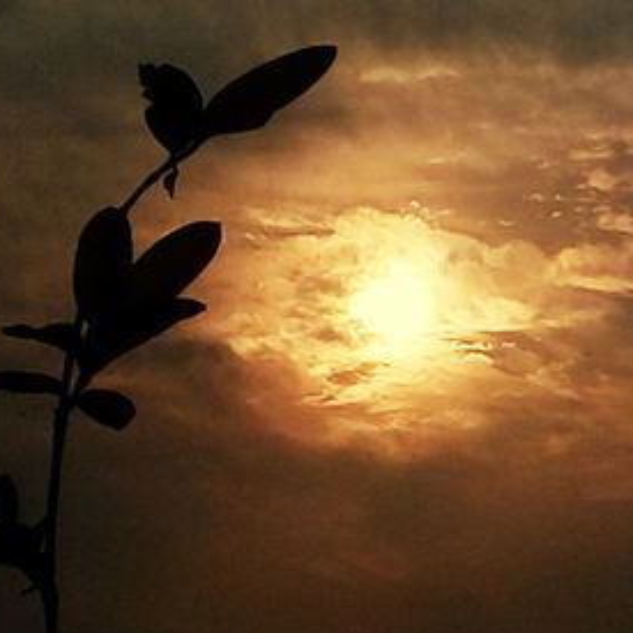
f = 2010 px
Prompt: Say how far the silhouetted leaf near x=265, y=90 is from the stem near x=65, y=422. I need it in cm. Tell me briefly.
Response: The distance of the silhouetted leaf near x=265, y=90 from the stem near x=65, y=422 is about 11.4 cm.

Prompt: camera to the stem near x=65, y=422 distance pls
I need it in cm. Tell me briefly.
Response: The stem near x=65, y=422 sits 59.1 cm from the camera.

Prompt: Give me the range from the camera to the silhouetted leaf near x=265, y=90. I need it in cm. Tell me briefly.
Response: The depth of the silhouetted leaf near x=265, y=90 is 58.2 cm.

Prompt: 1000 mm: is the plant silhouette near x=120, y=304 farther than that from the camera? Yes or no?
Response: no

